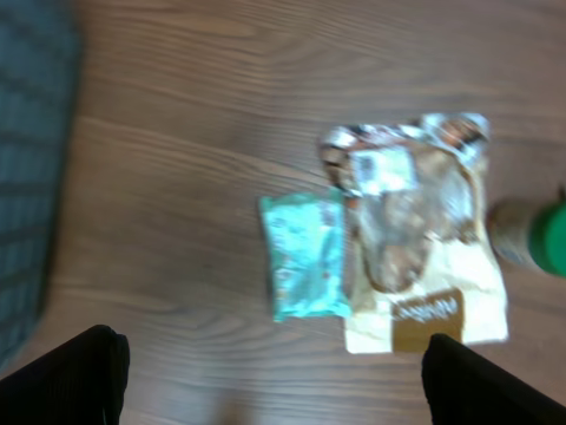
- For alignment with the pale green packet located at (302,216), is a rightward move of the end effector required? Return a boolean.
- True
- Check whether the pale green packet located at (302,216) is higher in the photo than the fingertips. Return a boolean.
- True.
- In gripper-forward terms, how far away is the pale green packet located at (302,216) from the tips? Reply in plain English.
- The forward distance from the fingertips along the gripper's axis to the pale green packet located at (302,216) is 9.9in.
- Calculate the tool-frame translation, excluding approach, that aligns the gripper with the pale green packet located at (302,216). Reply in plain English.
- The sideways and vertical offset from the gripper's axis to the pale green packet located at (302,216) is 1.1in to the right and 3.5in down.
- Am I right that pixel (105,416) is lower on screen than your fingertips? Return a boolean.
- True.
